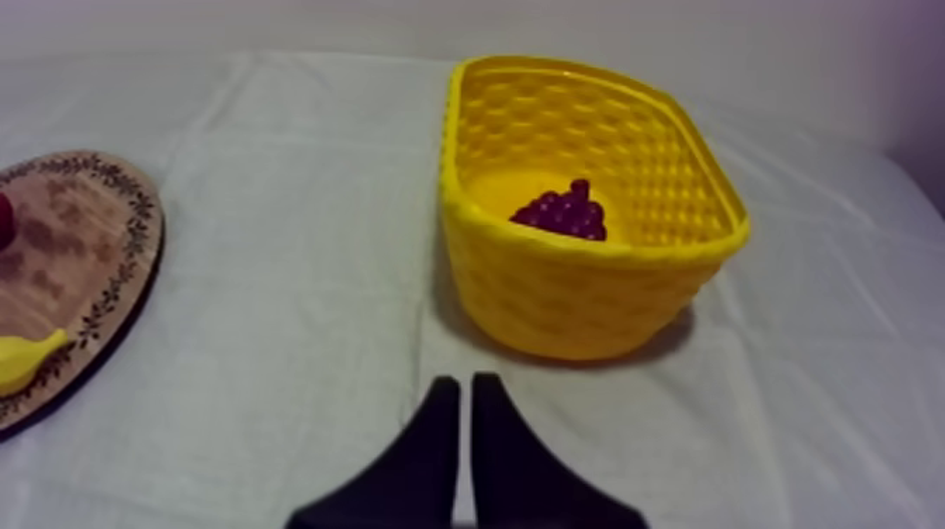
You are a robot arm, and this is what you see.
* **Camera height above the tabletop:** 11 inches
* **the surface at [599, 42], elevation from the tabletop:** 2 inches
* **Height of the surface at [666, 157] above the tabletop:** 3 inches
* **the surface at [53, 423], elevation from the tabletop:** 0 inches
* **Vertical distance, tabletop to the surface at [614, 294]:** 3 inches
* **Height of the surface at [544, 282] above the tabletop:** 3 inches
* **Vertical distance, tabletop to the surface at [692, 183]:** 3 inches
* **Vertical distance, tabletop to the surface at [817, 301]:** 0 inches
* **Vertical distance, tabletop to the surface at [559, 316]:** 2 inches
